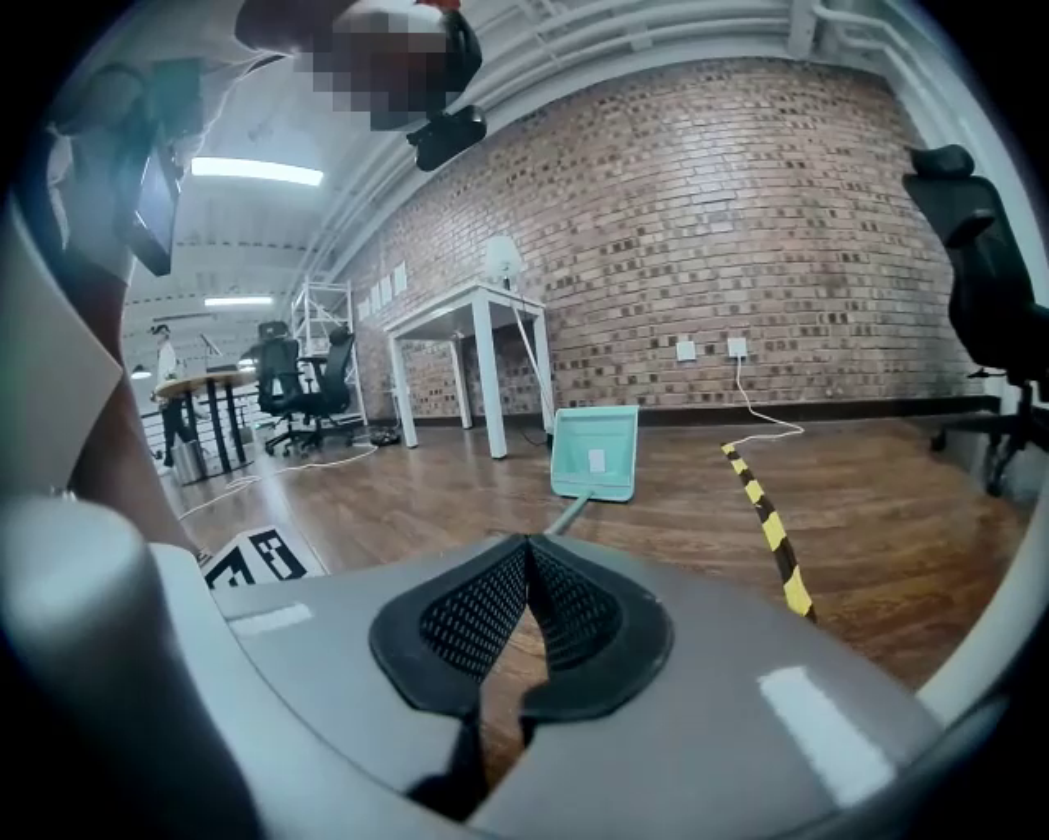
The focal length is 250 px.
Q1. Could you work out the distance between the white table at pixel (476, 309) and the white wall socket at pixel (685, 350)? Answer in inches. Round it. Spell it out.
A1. Forty inches.

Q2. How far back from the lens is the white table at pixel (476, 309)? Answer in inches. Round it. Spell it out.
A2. Thirty-eight inches.

